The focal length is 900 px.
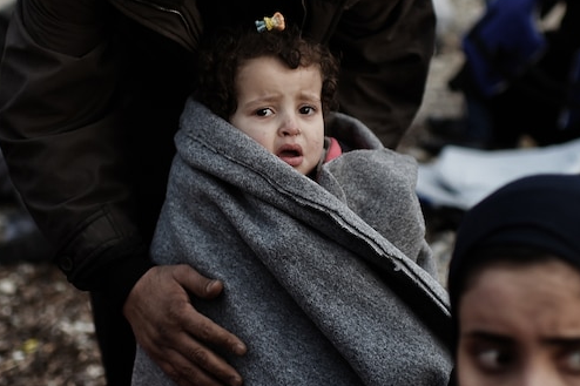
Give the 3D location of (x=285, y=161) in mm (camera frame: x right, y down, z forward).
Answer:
(-9, -70, 1997)

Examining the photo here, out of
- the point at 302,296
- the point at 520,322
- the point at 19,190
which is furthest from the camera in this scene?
the point at 19,190

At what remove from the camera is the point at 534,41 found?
17.5ft

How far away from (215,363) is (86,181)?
1.79 feet

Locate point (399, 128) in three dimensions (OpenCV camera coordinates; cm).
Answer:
(29, -17, 240)

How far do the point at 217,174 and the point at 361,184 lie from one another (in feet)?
1.03

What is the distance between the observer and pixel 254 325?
185 centimetres

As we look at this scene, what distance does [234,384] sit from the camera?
185cm

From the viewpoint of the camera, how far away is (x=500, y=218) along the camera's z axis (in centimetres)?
131

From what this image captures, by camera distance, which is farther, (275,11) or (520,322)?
(275,11)

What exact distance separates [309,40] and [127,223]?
0.60 m

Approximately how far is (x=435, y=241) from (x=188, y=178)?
2.84 metres

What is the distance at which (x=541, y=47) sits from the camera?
533 centimetres

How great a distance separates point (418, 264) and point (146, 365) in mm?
664

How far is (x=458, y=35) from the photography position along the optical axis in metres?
7.44

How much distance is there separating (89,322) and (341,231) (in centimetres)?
252

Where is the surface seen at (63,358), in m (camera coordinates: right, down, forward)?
(-0.96, 0.70, 3.80)

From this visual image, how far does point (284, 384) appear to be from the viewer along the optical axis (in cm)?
183

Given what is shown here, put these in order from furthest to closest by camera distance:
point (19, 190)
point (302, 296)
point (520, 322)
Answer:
point (19, 190)
point (302, 296)
point (520, 322)

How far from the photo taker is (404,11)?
2233mm

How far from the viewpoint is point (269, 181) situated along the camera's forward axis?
185 centimetres

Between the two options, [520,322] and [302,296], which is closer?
[520,322]
